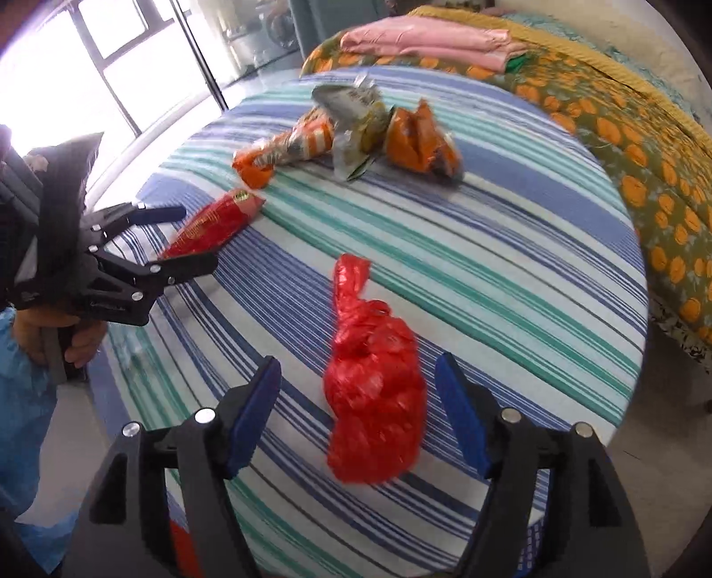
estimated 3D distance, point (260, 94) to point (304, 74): 14.1 cm.
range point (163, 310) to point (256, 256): 10.1 cm.
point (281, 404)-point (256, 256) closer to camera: Point (281, 404).
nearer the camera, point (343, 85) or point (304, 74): Point (343, 85).
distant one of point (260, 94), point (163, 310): Point (260, 94).
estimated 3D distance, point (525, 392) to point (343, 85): 24.7 cm.
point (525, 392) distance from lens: 12.8 cm.
